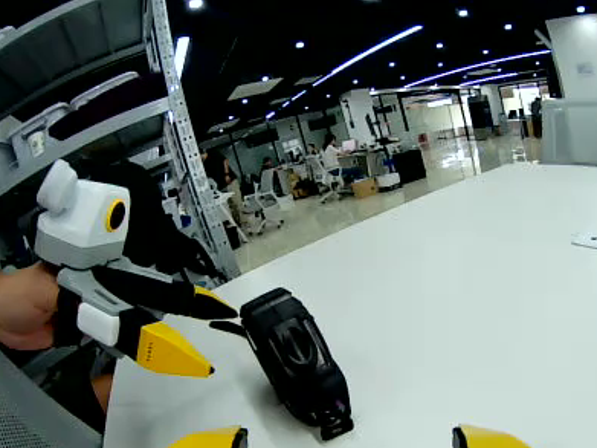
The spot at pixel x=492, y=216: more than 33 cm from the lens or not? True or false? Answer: True.
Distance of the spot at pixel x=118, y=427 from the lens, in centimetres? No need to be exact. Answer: About 25 cm.
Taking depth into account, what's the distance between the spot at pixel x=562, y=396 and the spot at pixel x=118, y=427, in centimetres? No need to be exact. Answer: About 39 cm.
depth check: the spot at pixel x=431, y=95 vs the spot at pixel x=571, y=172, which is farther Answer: The spot at pixel x=431, y=95.
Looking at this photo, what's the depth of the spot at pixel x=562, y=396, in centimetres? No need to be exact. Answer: About 13 cm.
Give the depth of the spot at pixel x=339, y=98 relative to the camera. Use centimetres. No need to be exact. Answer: About 559 cm.
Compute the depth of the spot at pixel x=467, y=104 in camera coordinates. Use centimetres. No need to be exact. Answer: About 494 cm.
